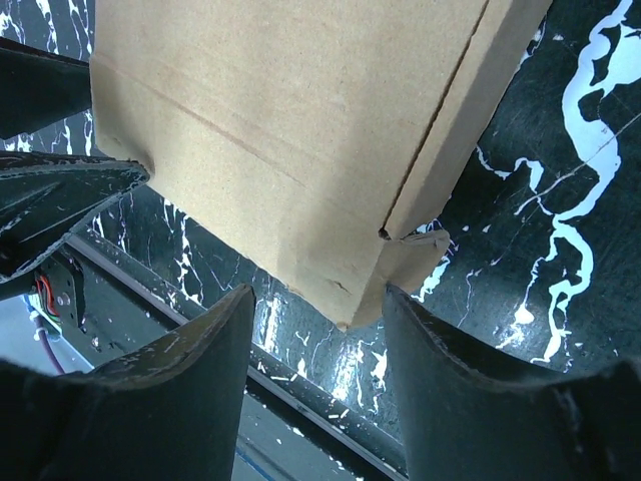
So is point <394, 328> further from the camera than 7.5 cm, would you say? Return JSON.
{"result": true}
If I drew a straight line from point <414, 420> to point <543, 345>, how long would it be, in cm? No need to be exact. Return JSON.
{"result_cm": 9}
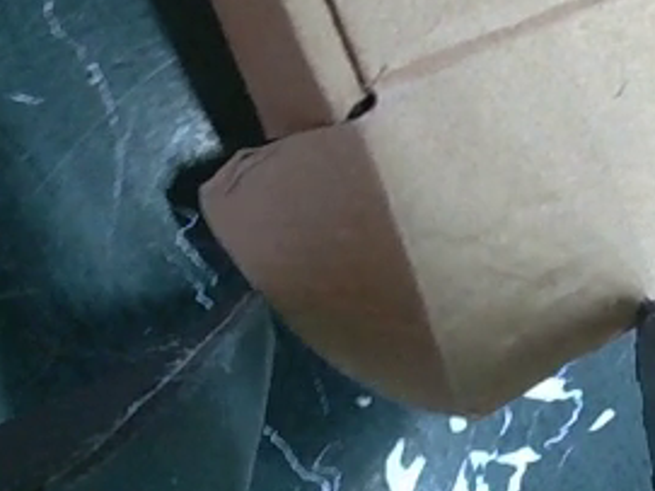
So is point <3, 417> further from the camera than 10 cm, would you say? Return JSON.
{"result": true}
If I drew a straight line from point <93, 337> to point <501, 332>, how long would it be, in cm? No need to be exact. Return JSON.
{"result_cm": 7}
